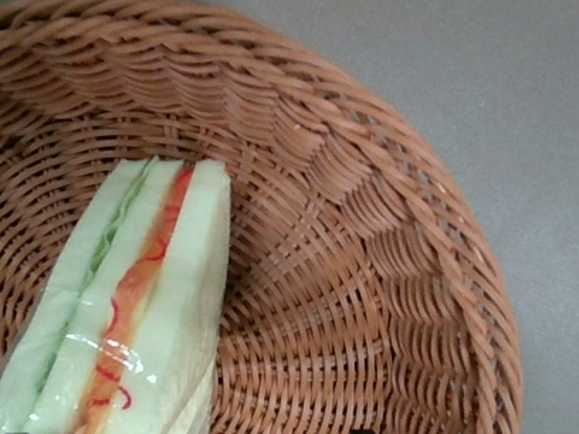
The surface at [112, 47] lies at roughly 181mm from the camera.
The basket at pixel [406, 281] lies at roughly 213mm from the camera.
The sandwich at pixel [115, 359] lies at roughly 154mm from the camera.
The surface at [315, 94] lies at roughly 176mm from the camera.
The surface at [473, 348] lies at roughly 188mm from the camera.
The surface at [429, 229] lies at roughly 179mm from the camera.
